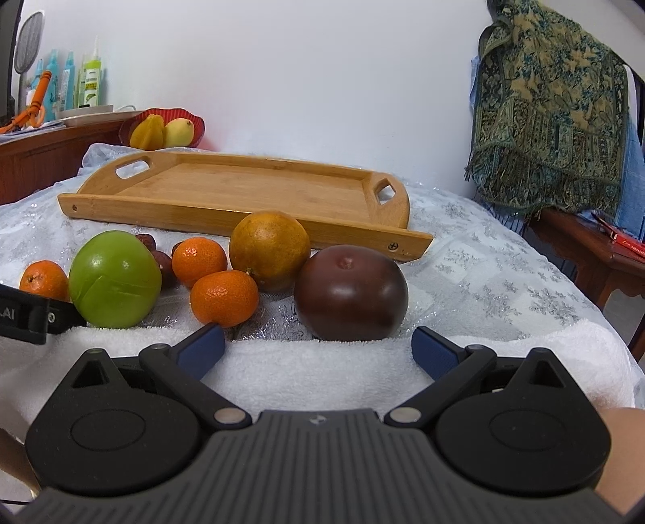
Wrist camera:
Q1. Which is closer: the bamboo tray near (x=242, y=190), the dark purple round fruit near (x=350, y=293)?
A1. It's the dark purple round fruit.

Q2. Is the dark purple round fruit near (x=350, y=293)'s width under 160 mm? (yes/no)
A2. yes

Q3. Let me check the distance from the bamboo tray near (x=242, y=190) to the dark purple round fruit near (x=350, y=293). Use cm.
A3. Close to 24.1 cm.

